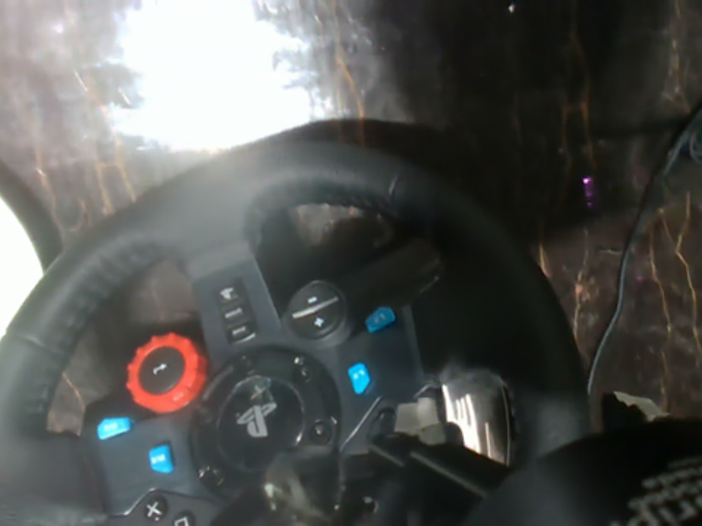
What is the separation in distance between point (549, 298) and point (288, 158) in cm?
14.3

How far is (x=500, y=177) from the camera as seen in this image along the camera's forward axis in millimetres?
437

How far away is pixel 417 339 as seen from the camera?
0.285 metres

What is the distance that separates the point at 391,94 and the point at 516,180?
0.336ft

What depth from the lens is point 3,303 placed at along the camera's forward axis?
42.0cm

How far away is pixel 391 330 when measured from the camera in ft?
0.960

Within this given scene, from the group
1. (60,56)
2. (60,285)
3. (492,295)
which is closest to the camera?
(492,295)

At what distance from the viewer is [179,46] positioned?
0.401 m

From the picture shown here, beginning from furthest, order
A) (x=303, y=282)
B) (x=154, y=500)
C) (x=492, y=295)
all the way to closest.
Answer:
(x=303, y=282) > (x=154, y=500) > (x=492, y=295)

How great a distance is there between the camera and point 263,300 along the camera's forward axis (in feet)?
1.050

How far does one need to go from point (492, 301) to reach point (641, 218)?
0.772 feet

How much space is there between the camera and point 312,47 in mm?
405

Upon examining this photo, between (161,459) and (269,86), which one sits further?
(269,86)

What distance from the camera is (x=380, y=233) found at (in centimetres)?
44.3

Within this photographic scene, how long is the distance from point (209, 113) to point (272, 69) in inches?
1.84

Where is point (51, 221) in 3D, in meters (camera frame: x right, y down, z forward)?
(-0.183, -0.026, 0.426)

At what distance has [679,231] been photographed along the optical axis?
45.8 cm

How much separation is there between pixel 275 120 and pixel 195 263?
127mm

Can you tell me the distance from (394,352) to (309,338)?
0.041 m

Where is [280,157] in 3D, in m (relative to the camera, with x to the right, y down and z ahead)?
(-0.035, -0.052, 0.329)

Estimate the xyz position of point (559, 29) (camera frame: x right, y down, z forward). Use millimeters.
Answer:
(131, -147, 410)

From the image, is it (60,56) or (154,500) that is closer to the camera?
(154,500)

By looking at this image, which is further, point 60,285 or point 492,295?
point 60,285
